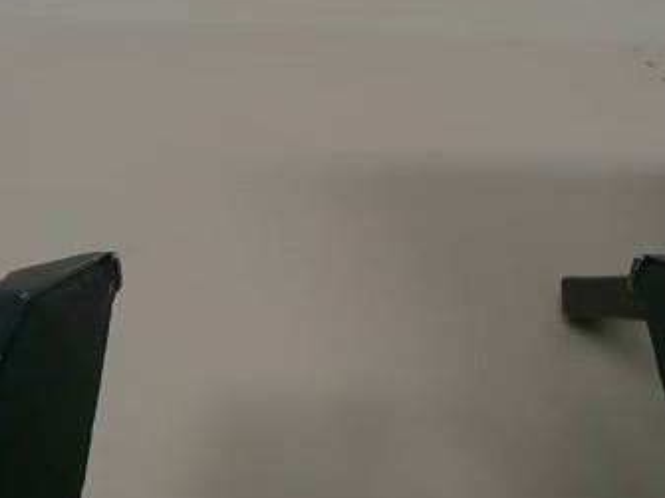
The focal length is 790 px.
[request] Camera-wise, pixel (656, 330) or pixel (32, 370), which is closer?
[reply] pixel (32, 370)
[request] What's the depth of pixel (0, 423) in this frame (millimeters)? No need to be exact. Don't use digits.
[reply] sixty-six millimetres
[request] depth check: pixel (622, 48) vs pixel (6, 387), which is farther
[reply] pixel (622, 48)
